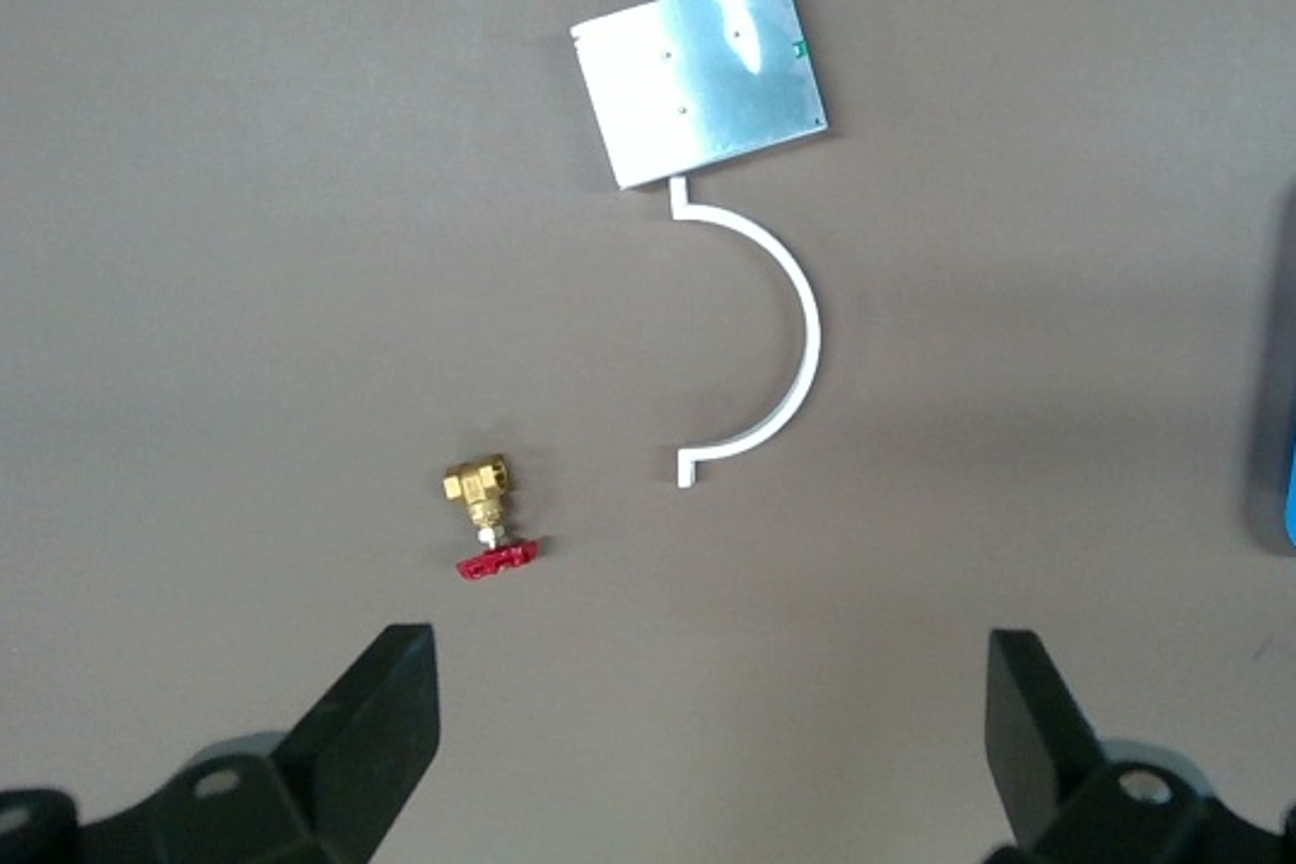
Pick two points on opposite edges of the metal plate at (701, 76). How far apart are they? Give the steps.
Actual size ≈ 12.9 cm
Edges: (594, 109), (804, 45)
Size in the image = sqrt((804 - 594)^2 + (109 - 45)^2) = 220 px
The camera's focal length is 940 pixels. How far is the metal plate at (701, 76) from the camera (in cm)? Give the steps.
Distance from the camera = focal length * actual size / size in the image = 940 * 12.9 / 220 = 55.1 cm
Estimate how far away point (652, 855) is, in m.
0.67
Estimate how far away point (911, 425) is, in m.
0.62
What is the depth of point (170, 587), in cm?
63.4
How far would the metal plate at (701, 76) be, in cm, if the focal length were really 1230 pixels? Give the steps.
Distance from the camera = focal length * actual size / size in the image = 1230 * 12.9 / 220 = 72.1 cm
